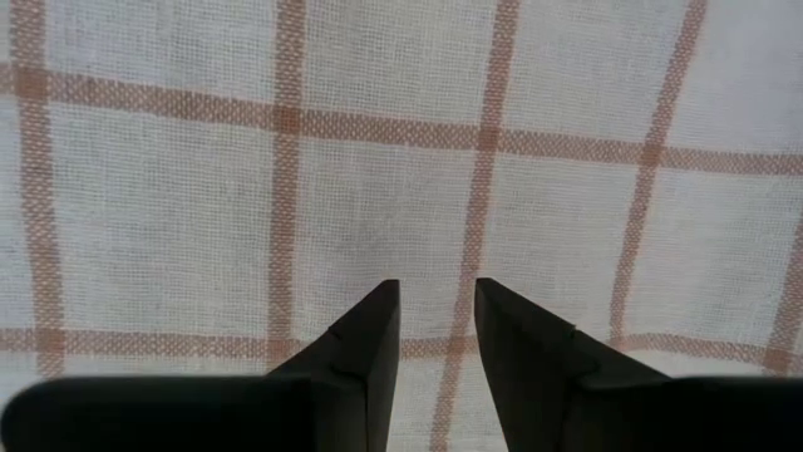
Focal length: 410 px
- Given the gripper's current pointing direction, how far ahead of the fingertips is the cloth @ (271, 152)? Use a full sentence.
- Depth-wise, along the approach, the cloth @ (271, 152) lies in front of the fingers by 1.5 cm.
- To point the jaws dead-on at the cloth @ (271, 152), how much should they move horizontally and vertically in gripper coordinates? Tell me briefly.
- Go 4.7 cm to the left and 3.7 cm up.
